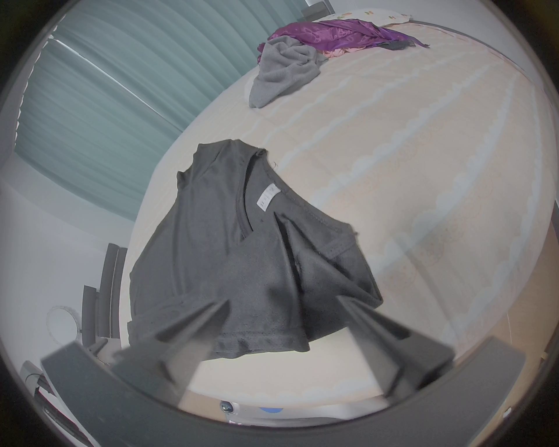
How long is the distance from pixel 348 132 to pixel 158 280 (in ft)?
1.398

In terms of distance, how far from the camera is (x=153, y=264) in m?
0.301

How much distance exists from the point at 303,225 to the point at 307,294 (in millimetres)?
59

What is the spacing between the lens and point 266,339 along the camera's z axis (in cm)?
10.2

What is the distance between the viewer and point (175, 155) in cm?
65.3

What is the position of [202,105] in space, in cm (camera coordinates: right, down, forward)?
(-70.0, -107.9, 106.8)

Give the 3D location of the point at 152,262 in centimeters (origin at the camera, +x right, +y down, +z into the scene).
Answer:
(-32.0, 10.0, 30.7)

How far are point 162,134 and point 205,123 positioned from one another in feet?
3.598

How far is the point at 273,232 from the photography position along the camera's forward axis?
136mm

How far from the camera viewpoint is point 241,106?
380 millimetres

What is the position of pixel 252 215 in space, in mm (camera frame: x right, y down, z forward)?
(-31, -9, 176)

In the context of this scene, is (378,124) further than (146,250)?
No

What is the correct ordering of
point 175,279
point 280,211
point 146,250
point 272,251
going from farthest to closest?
point 146,250 → point 175,279 → point 280,211 → point 272,251

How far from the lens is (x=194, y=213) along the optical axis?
253mm

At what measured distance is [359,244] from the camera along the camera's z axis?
10.6 cm

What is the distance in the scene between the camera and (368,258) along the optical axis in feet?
0.325

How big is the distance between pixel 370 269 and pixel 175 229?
1.065 ft

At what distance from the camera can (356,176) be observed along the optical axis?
0.420 feet

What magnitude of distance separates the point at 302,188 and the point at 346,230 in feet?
0.222

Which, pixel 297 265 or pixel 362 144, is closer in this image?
pixel 297 265

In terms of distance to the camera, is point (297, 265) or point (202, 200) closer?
point (297, 265)

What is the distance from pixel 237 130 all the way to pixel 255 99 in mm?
89

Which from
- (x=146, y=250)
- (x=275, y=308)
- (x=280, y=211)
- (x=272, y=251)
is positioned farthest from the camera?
(x=146, y=250)
